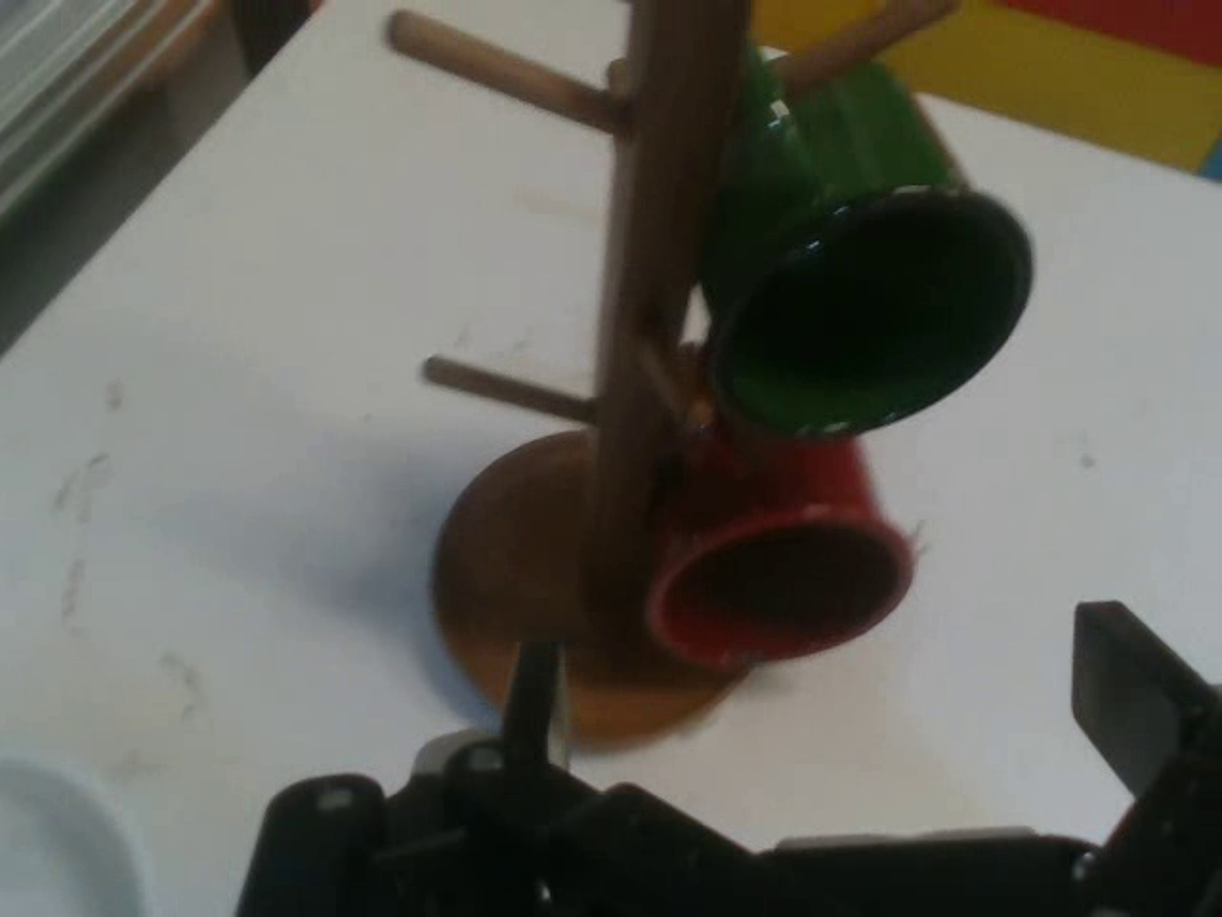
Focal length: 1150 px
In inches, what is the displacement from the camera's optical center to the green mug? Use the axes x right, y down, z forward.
(3.0, -2.1, 13.7)
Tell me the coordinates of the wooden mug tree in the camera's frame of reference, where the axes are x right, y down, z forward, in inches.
(-1.2, 1.6, 20.1)
